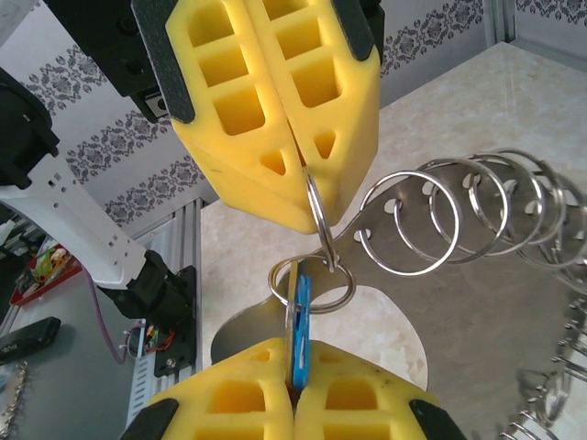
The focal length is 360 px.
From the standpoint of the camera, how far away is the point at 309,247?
57.6cm

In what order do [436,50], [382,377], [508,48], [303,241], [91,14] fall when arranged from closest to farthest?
1. [382,377]
2. [91,14]
3. [303,241]
4. [508,48]
5. [436,50]

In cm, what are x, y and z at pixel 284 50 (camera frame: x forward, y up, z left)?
(8.8, 4.2, 0.2)

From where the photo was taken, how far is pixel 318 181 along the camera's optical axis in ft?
0.262

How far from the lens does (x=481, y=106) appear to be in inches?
23.80

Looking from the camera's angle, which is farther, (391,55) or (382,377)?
(391,55)

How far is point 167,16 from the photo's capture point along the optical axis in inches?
3.43

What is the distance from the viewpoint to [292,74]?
0.082m

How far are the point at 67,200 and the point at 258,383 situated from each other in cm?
40.2

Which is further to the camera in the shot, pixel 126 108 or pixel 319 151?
pixel 126 108

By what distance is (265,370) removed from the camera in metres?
0.074

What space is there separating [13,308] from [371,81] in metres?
1.142

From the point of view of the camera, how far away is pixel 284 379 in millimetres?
70

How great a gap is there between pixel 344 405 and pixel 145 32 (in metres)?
0.096

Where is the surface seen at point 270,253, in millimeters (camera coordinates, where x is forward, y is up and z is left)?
(609, -50, 40)

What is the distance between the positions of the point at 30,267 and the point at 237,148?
1139 millimetres

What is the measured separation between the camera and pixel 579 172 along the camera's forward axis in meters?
0.444
